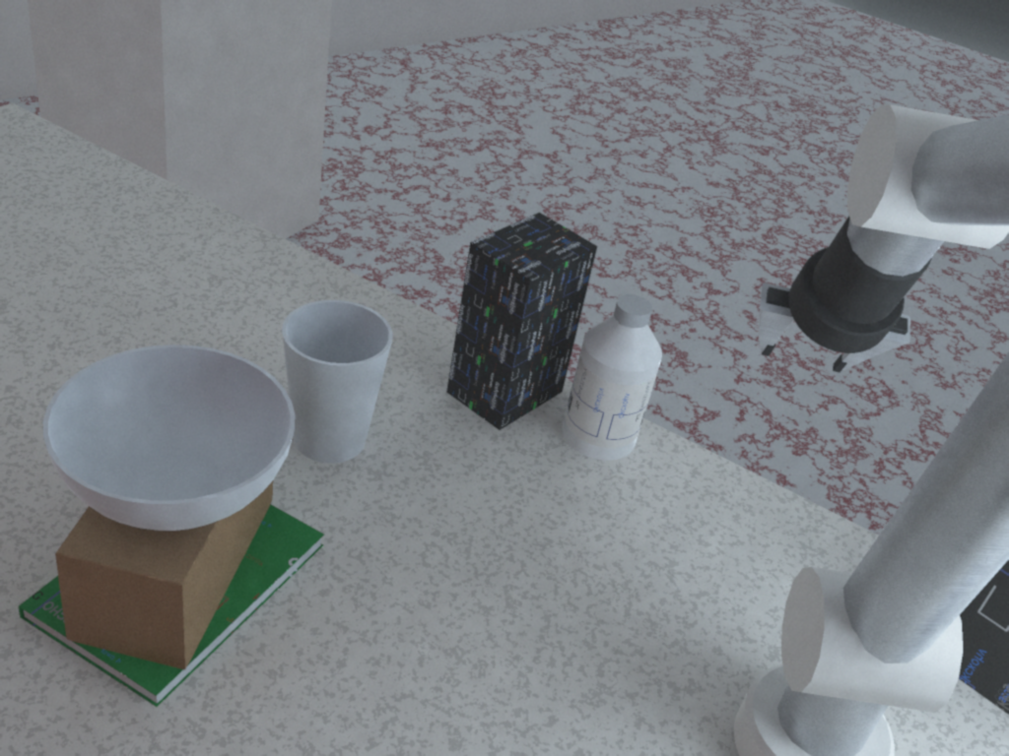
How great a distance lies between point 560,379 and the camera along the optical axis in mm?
1035

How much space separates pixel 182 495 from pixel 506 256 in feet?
1.09

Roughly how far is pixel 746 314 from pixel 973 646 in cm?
202.5

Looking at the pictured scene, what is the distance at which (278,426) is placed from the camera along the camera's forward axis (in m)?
0.75

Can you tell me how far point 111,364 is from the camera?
0.75 meters

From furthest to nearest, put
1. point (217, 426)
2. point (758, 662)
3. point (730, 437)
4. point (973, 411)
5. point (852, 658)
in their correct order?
point (730, 437), point (758, 662), point (217, 426), point (852, 658), point (973, 411)

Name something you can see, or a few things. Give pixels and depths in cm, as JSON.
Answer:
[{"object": "bowl", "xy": [168, 435], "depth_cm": 77.6}, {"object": "cup", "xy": [330, 387], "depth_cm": 86.7}]

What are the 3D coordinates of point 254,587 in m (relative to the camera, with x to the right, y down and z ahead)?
(-0.179, 0.150, 0.801)

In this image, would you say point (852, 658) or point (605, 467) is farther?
point (605, 467)

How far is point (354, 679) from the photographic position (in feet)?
2.52

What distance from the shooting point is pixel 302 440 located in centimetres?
92.2

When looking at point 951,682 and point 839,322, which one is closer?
point 951,682

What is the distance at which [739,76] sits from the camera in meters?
4.06

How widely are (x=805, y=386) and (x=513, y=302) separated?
182.4 cm

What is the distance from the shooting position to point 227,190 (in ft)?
8.09

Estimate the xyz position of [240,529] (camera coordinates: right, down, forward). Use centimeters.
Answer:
(-18.8, 10.8, 79.3)

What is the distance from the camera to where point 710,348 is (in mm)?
2664

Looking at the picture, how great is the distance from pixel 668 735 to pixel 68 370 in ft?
1.93
